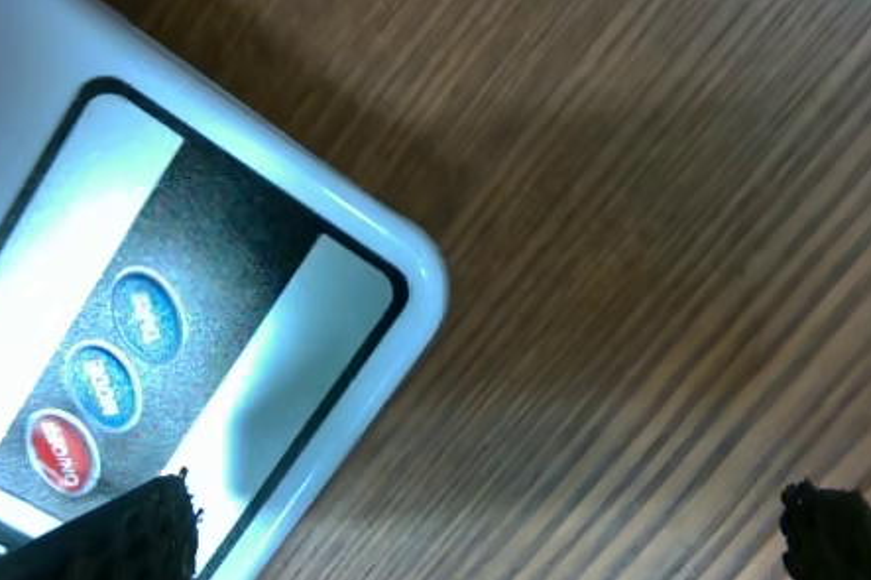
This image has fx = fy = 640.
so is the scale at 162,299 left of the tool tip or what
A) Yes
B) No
A) Yes
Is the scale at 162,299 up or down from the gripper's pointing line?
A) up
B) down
A) up
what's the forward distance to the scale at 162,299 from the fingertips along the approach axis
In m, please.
0.017 m
